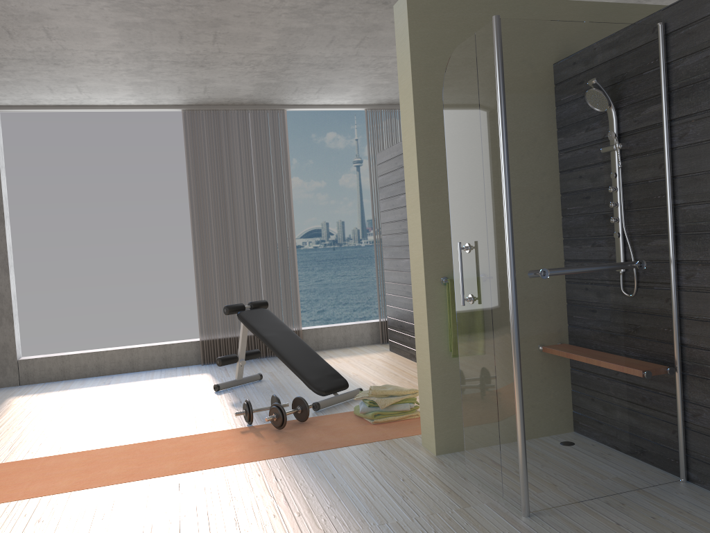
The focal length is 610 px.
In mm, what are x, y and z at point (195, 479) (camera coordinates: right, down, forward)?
(-847, 1131, 3272)

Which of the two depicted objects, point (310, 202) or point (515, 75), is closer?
point (515, 75)

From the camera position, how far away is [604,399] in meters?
2.67

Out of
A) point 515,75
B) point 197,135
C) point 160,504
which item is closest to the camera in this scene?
point 515,75

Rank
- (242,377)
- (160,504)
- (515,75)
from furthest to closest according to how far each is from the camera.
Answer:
(242,377) > (160,504) > (515,75)

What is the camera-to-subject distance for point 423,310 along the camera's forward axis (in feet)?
11.1

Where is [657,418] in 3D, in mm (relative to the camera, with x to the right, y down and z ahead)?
(1356, 682, 2755)

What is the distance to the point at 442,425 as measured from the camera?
3384 mm

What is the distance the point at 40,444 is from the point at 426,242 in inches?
115

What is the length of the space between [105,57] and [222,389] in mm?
2855

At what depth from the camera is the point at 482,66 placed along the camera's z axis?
8.61 feet

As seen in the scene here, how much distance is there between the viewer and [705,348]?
2.67 metres

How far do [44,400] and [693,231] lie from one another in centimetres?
520

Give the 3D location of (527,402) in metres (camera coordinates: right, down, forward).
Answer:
(0.72, 0.57, 2.56)

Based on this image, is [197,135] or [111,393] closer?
[111,393]

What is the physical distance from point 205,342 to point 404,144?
3.97 metres

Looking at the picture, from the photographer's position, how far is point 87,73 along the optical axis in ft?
16.9

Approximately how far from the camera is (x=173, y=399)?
5.14 m

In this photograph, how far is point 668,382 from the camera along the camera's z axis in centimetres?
277

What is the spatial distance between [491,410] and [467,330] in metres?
0.39

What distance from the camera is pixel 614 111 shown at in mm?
2664

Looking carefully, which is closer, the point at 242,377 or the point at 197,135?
the point at 242,377

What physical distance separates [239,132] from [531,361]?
16.3 feet
